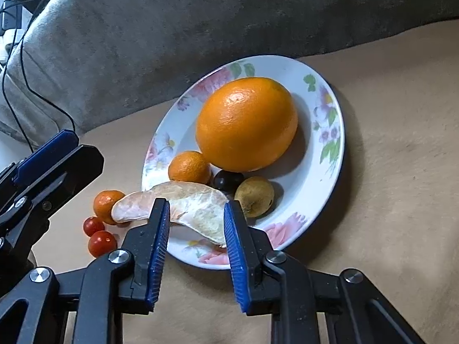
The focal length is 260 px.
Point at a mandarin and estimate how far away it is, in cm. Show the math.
Position in the image: (190, 165)
Edge pixels: (169, 164), (210, 169)
Size in the image = sqrt((210 - 169)**2 + (169 - 164)**2) = 41 px
True size ~ 3.4 cm
Distance = focal length * true size / size in the image = 260 * 3.4 / 41 = 21.6 cm
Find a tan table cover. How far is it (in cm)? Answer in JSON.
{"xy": [404, 212], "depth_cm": 11.8}
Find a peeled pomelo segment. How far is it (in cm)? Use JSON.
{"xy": [192, 202], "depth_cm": 18.2}
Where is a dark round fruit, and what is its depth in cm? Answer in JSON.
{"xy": [229, 179], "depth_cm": 19.3}
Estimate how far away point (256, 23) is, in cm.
21.0
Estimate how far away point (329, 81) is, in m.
0.202
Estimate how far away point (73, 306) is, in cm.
6.3
